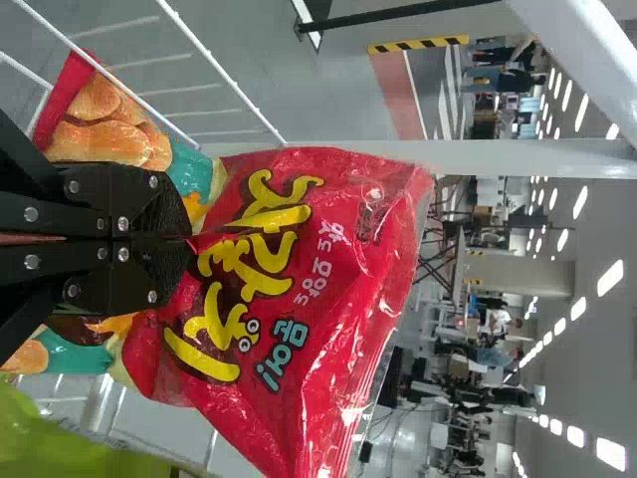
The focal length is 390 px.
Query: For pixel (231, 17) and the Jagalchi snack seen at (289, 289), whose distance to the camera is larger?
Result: Probably pixel (231, 17).
